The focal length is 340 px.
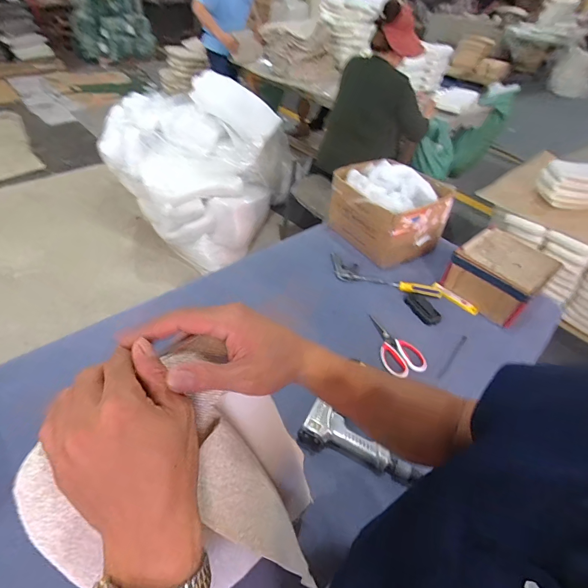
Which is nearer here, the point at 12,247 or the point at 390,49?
the point at 390,49

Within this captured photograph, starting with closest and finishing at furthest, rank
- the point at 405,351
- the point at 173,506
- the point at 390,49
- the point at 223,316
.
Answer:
the point at 173,506, the point at 223,316, the point at 405,351, the point at 390,49

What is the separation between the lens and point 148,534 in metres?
0.202

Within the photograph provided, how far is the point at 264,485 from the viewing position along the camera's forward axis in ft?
1.102

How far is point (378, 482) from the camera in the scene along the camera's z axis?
0.622m

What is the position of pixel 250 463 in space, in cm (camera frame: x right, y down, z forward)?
(-4.0, 15.6, 31.8)

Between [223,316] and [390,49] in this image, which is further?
[390,49]

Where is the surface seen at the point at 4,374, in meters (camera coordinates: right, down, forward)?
(-0.605, 0.168, 0.720)

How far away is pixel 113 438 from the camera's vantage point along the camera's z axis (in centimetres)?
20.3

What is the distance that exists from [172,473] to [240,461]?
0.330 feet

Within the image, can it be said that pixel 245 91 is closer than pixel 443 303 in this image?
No

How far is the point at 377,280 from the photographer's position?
1011 mm

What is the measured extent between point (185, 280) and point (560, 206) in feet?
6.821

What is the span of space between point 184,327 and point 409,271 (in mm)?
911

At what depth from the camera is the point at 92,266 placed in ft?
6.706

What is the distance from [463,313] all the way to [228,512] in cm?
84.6

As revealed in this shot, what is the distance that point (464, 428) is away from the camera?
0.356 metres

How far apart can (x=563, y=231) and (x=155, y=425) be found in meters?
2.055

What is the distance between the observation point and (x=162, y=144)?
1971mm

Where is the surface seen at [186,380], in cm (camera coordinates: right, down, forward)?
(-7.6, 6.1, 24.5)

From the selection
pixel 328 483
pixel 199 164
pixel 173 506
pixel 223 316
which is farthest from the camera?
pixel 199 164

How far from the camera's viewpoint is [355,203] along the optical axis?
3.281 feet

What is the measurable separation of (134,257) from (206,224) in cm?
54.9
